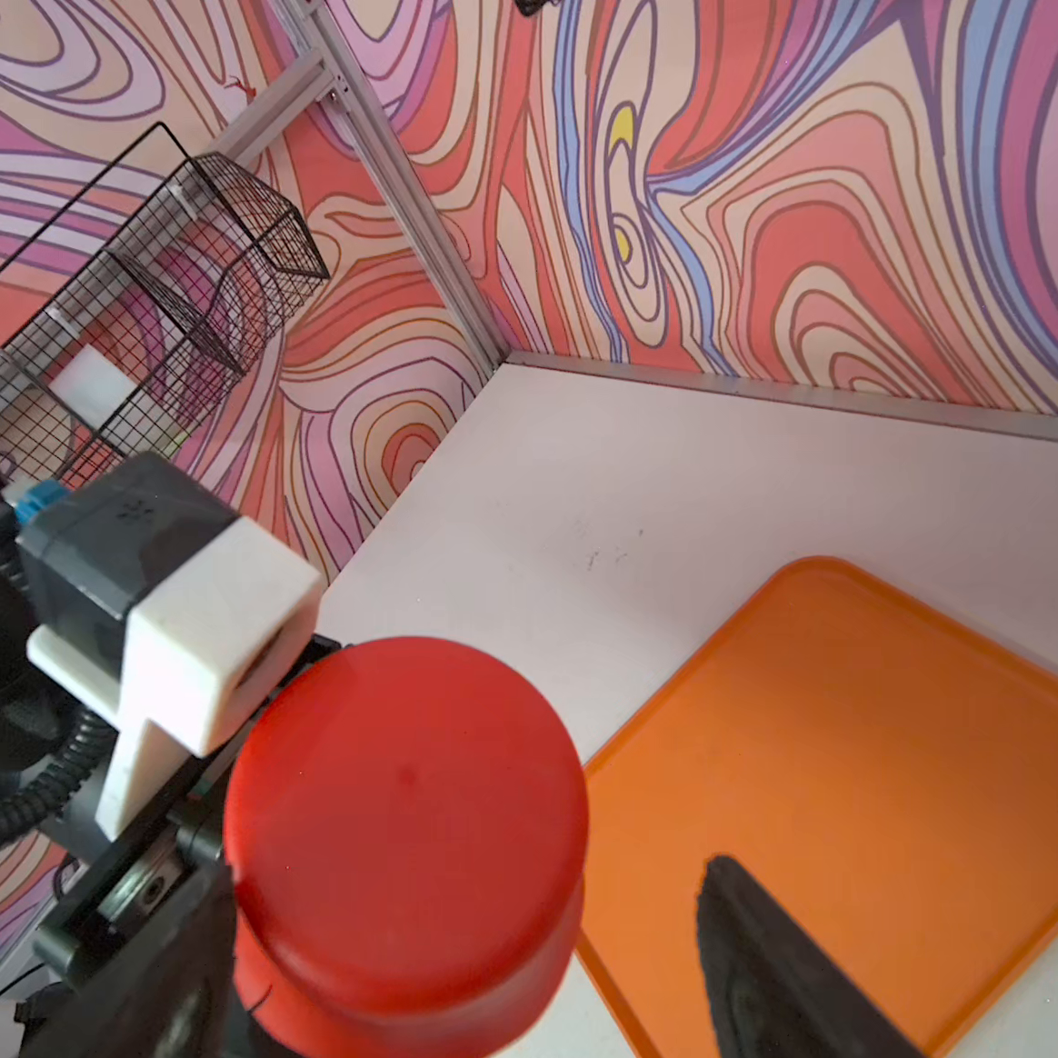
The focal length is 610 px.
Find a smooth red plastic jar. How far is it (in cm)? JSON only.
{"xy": [409, 801], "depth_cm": 10.0}
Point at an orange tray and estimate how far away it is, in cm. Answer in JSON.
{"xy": [918, 785], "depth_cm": 36.1}
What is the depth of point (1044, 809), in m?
0.33
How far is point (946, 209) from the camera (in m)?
0.41
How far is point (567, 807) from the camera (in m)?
0.10
